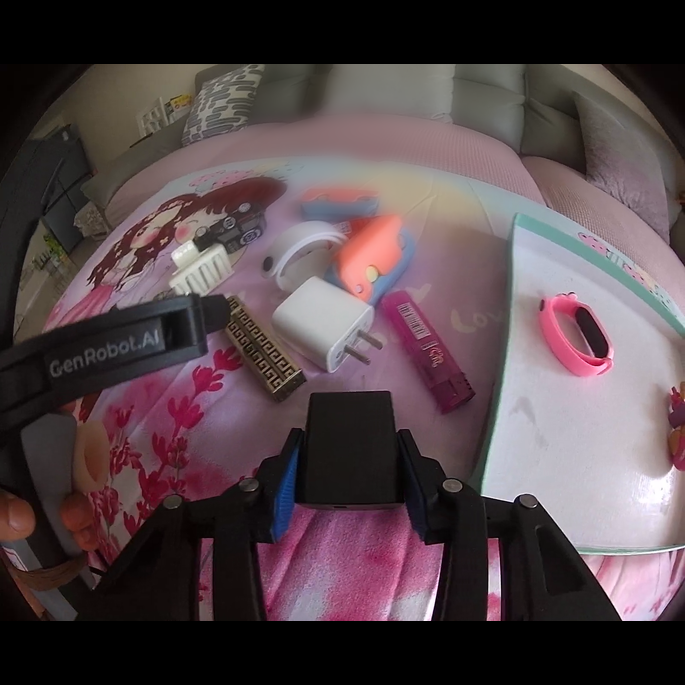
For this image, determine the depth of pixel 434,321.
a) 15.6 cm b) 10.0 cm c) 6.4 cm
a) 15.6 cm
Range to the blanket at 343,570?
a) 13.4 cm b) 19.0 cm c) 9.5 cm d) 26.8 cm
c) 9.5 cm
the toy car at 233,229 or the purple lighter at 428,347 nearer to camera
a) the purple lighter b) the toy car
a) the purple lighter
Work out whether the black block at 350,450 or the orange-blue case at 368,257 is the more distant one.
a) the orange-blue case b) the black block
a) the orange-blue case
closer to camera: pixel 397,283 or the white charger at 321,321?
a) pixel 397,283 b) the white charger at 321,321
b) the white charger at 321,321
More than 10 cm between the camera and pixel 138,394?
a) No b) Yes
b) Yes
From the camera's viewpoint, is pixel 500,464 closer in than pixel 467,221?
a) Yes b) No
a) Yes
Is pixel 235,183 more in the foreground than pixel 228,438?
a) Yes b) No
b) No
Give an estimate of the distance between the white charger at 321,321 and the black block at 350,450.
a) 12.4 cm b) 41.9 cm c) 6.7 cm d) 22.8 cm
c) 6.7 cm
